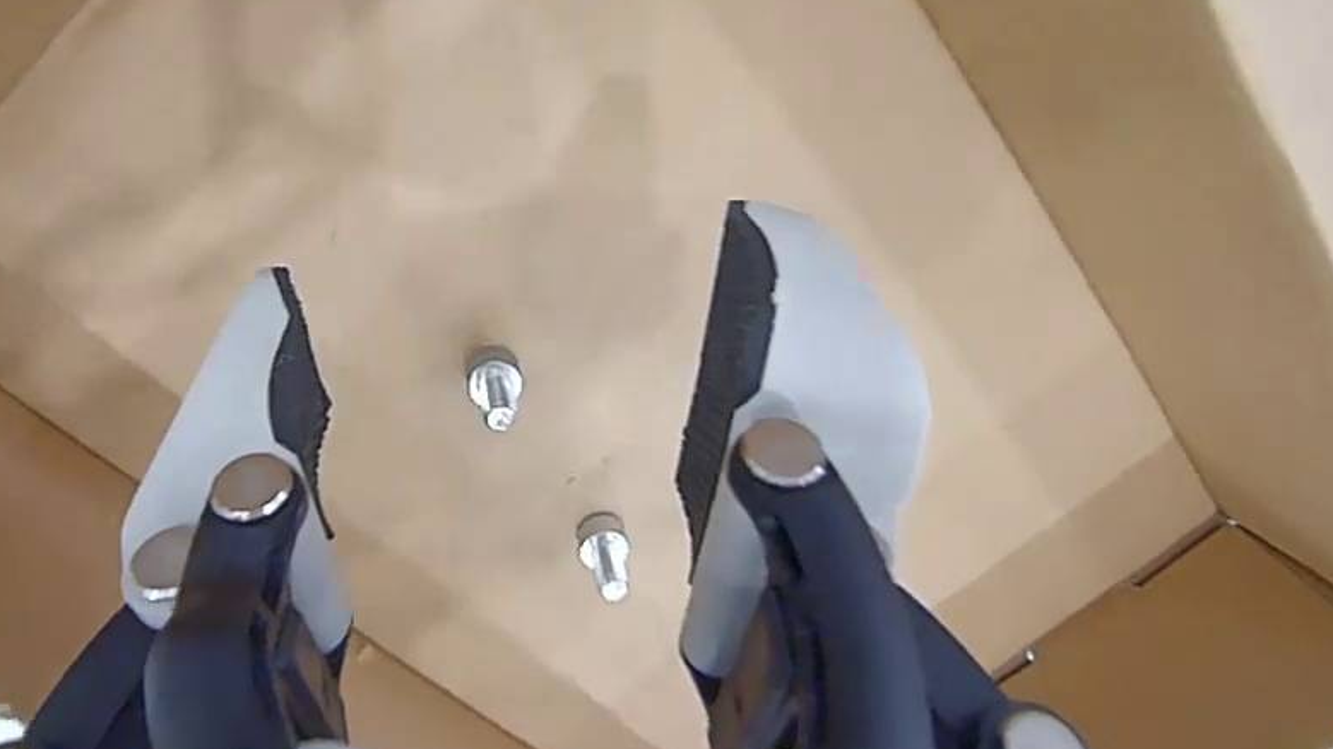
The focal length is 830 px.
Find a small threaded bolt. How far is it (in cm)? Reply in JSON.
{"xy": [599, 532], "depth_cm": 21.2}
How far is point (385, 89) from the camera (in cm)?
16.6
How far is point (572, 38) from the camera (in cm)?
16.7
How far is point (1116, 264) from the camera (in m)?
0.180
